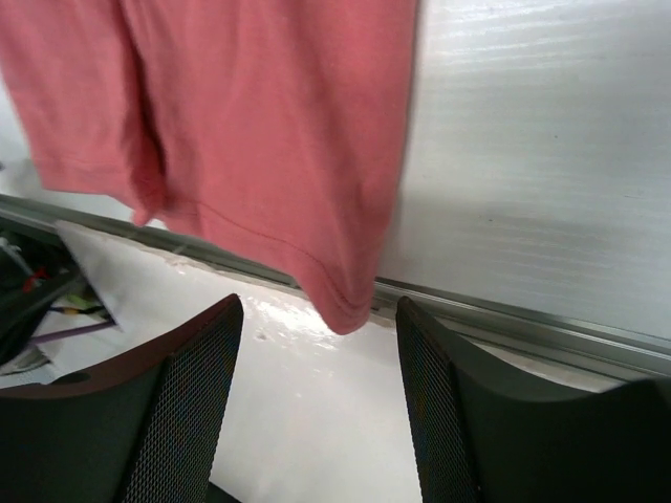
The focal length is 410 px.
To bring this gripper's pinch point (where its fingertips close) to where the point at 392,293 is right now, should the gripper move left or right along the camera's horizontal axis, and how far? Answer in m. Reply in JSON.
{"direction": "right", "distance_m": 0.032}

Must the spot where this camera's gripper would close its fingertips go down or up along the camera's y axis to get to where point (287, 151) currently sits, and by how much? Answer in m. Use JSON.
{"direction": "up", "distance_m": 0.057}

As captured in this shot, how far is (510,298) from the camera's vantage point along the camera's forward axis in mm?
155

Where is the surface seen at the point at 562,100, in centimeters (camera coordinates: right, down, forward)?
(6.0, -4.2, 10.8)

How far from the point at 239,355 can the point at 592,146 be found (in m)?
0.248

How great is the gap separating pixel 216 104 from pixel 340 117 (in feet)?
0.193

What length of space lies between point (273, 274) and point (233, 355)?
90 mm

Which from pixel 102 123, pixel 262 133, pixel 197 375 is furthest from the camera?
pixel 102 123

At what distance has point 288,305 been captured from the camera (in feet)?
0.733

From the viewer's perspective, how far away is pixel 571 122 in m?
0.110

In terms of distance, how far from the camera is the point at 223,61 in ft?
0.485

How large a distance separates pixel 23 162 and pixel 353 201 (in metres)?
0.274

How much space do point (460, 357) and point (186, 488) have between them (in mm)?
71

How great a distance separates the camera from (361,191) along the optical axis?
146mm

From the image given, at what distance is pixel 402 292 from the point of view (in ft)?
0.603

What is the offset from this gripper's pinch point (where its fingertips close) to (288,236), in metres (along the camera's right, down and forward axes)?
(-0.015, -0.026, 0.034)

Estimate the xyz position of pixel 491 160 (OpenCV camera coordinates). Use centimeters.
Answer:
(4.8, -3.0, 12.7)

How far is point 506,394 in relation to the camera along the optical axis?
0.210 ft

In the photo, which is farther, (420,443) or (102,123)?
(102,123)

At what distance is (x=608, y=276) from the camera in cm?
13.1

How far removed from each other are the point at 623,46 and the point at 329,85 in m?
0.076

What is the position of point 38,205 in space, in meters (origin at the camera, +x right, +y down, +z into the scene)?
(-0.241, -0.042, 0.329)

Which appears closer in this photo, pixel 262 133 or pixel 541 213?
pixel 541 213

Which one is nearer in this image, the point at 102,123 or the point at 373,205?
the point at 373,205

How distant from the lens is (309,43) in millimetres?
120

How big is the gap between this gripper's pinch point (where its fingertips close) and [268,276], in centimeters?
8.3

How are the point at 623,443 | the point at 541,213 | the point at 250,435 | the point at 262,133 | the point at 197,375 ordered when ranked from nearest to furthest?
1. the point at 623,443
2. the point at 197,375
3. the point at 541,213
4. the point at 262,133
5. the point at 250,435
